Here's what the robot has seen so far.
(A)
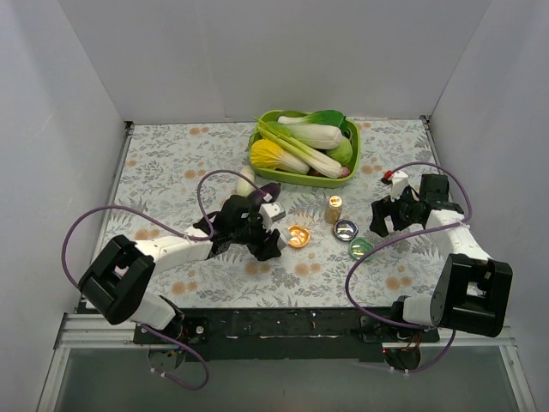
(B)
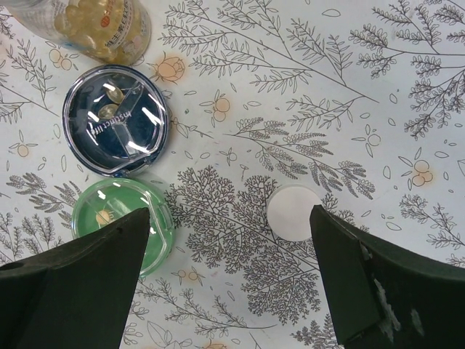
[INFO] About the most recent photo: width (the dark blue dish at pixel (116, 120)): 7.3 centimeters.
